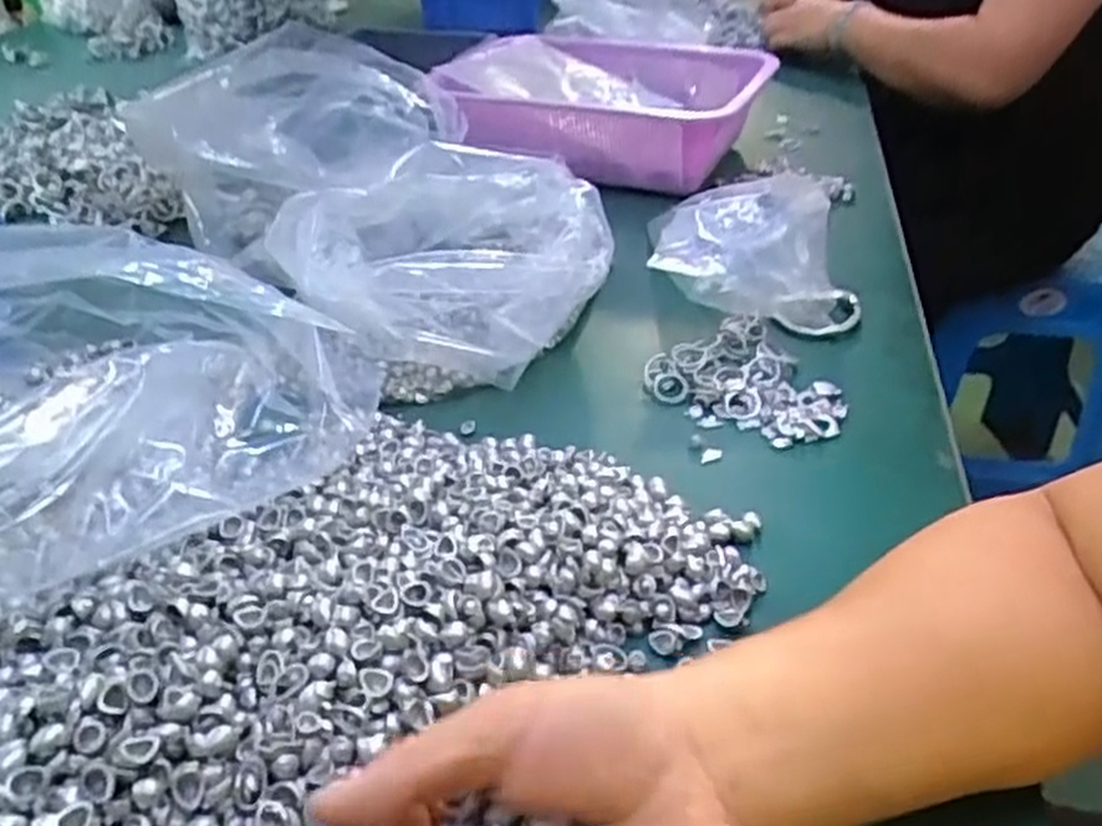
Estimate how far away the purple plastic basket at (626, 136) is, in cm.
79.9
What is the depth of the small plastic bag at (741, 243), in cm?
60.7
